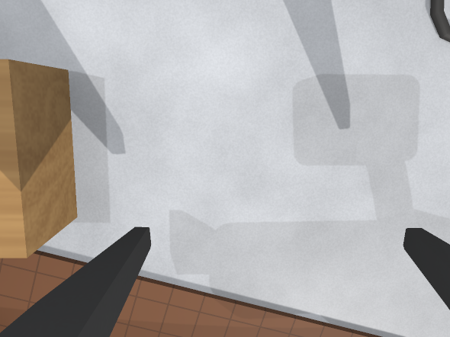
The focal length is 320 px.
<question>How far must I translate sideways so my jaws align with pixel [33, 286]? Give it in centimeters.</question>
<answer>left: 9.7 cm</answer>
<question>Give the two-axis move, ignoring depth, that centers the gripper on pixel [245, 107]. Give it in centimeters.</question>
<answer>left: 1.1 cm, up: 3.9 cm</answer>
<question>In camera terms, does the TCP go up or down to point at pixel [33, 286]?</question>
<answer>down</answer>
